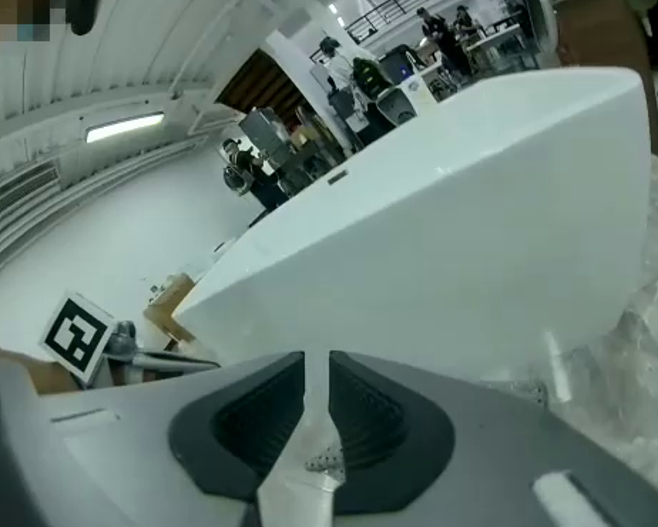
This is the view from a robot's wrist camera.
The range from the camera to the spot at pixel column 195, row 130 is 3.4 m.
Seen from the camera, the spot at pixel column 237, row 97 lies at a depth of 3.3 m.
The spot at pixel column 185, row 98 lies at roughly 2.6 m from the camera.
Seen from the camera, the spot at pixel column 301, row 81 lies further off than the spot at pixel column 494, row 299 by about 2.4 m.
Looking through the camera, the spot at pixel column 187, row 291 is about 2.4 m away.
